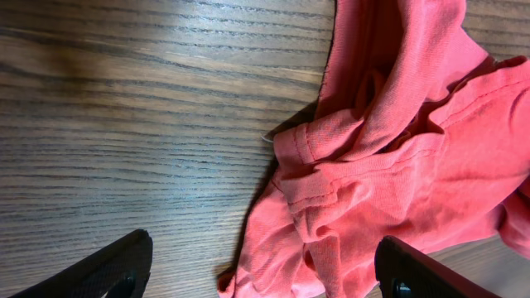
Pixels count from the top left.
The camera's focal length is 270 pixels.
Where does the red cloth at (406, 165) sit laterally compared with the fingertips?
78 mm to the right
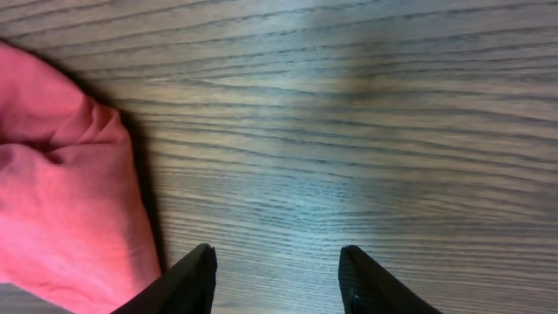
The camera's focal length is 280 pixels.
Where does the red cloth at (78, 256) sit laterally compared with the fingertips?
116 mm to the left
